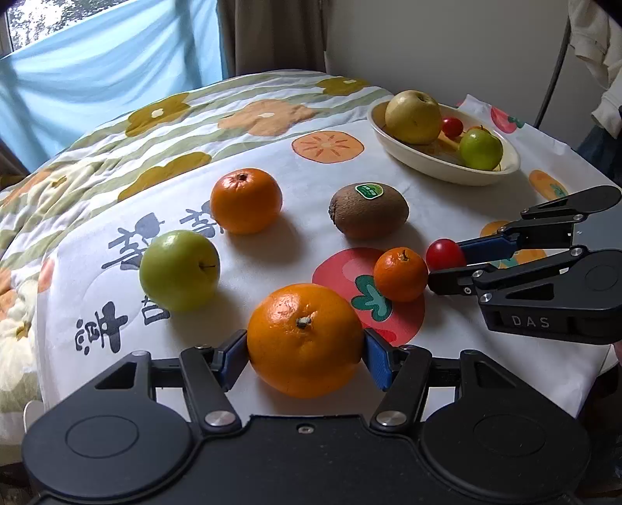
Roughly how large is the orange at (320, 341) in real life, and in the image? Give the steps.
Physical span ≈ 5.4 cm
Endpoints: (247, 341), (363, 341)
Apparent span = 363 - 247 = 116 px
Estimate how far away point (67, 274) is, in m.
0.21
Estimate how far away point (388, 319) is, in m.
0.18
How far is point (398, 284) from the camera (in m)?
0.17
